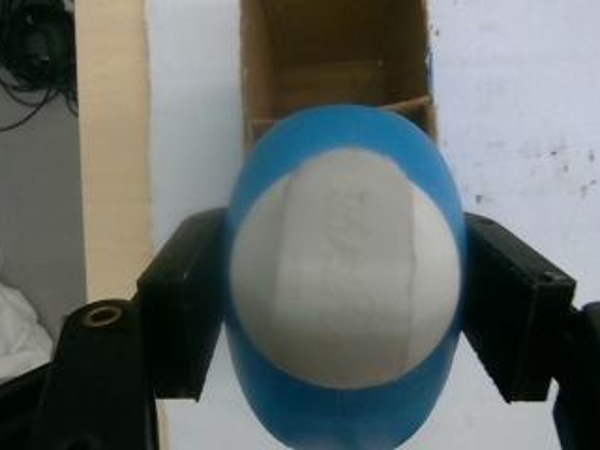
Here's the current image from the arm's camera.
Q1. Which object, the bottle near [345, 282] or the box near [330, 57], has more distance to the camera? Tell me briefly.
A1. My answer is the box.

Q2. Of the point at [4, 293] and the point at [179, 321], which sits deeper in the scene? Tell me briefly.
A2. The point at [4, 293] lies farther out.

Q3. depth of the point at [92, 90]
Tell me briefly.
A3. Estimated at 41.6 cm.

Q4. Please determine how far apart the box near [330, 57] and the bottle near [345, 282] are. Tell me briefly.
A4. Roughly 32.9 cm in a straight line.

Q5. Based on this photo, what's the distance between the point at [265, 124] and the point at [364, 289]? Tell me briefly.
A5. About 16.2 cm.

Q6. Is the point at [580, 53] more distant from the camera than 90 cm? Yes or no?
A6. no

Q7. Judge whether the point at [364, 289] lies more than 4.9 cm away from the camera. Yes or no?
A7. yes

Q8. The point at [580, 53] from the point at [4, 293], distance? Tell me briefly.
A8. The distance is about 131.0 cm.

